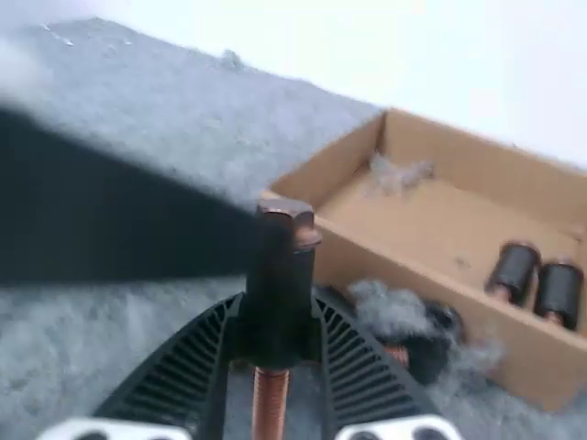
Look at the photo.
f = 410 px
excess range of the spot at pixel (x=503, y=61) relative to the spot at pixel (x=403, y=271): 0.182 m.
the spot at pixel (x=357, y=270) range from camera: 0.187 m.
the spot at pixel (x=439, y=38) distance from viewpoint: 0.373 m.
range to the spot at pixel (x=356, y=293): 0.170 m.
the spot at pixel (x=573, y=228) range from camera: 0.269 m.
